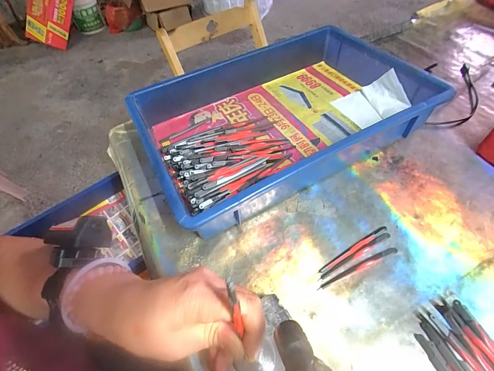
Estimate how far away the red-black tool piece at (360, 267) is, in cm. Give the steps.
Opposite edges: (317, 289), (395, 248)
Actual span ≈ 10.4 cm
Span in pixels = √((395 - 317)² + (289 - 248)²) = 88 px
Focal length ≈ 260 px
Depth = focal length × actual span / span in pixels = 260 × 10.4 / 88 = 30.7 cm
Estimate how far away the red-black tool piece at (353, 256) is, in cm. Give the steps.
Opposite edges: (320, 275), (388, 233)
Actual span ≈ 9.7 cm
Span in pixels = √((388 - 320)² + (275 - 233)²) = 80 px
Depth = focal length × actual span / span in pixels = 260 × 9.7 / 80 = 31.5 cm
